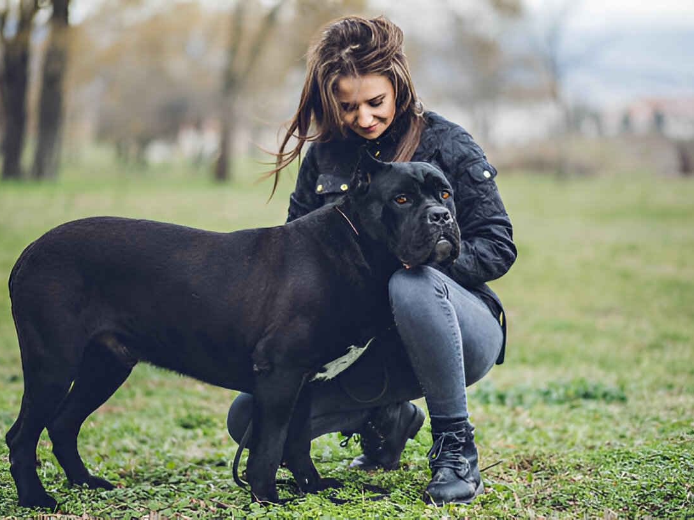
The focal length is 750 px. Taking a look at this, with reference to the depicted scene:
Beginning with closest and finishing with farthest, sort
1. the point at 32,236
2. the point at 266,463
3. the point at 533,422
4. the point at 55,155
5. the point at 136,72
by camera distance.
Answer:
the point at 266,463 → the point at 533,422 → the point at 32,236 → the point at 55,155 → the point at 136,72

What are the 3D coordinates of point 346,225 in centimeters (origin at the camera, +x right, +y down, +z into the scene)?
(0, -16, 338)

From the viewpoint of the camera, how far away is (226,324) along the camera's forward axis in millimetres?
3303

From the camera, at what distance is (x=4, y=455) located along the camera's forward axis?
404cm

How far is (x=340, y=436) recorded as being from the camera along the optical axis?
420cm

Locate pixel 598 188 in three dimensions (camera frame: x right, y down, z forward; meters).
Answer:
(8.12, -2.31, 24.24)

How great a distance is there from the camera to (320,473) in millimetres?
3907

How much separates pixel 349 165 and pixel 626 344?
17.8ft

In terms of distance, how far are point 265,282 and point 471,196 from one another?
1104mm

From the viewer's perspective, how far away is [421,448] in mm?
4212

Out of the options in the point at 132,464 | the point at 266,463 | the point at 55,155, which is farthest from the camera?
the point at 55,155

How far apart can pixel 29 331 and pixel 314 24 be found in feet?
69.3

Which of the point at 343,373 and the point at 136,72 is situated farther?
the point at 136,72

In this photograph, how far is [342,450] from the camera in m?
4.39

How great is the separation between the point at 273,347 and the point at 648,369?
16.2 ft

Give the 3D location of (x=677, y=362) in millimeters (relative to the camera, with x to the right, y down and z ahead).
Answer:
(3112, 971, 7078)

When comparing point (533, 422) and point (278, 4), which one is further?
point (278, 4)

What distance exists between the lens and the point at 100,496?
11.3ft

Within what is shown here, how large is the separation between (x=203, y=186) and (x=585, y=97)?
2799 centimetres

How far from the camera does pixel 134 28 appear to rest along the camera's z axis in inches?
1060

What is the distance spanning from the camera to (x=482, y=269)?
11.7ft

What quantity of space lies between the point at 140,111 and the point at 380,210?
1398 inches

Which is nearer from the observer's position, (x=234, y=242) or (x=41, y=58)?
(x=234, y=242)
